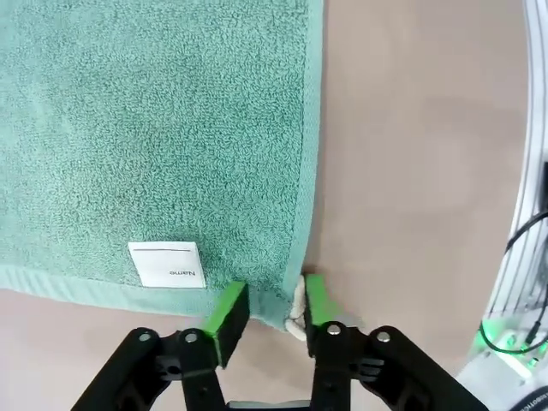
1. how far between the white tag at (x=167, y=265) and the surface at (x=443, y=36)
Roughly 19 centimetres
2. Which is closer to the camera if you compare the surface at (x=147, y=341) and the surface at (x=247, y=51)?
The surface at (x=147, y=341)
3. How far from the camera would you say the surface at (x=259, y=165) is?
Roughly 14 centimetres
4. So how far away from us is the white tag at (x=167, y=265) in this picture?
Roughly 15 centimetres
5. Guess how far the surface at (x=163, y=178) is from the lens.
Roughly 14 centimetres
